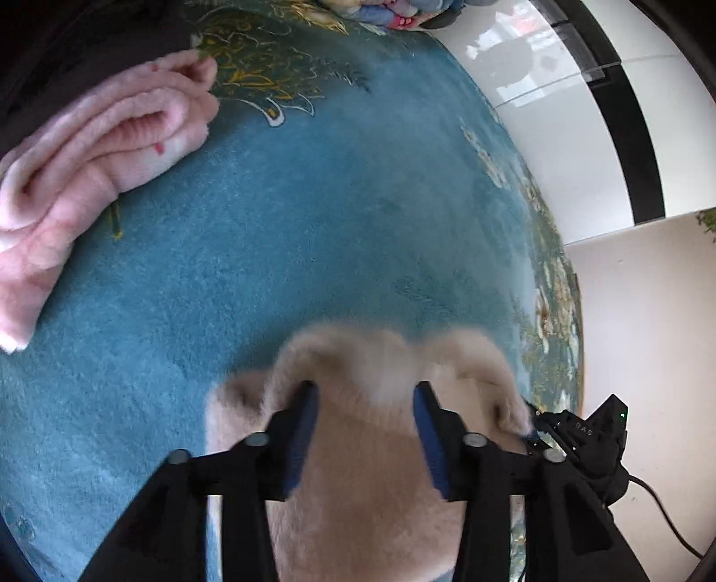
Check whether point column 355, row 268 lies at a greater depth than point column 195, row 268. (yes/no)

yes

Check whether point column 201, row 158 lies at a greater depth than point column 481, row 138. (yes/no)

no

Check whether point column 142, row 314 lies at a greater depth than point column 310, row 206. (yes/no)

no

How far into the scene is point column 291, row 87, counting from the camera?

21.6 centimetres

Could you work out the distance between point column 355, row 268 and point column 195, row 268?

13.2 centimetres

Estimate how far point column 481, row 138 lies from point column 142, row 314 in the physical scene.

82.9 centimetres

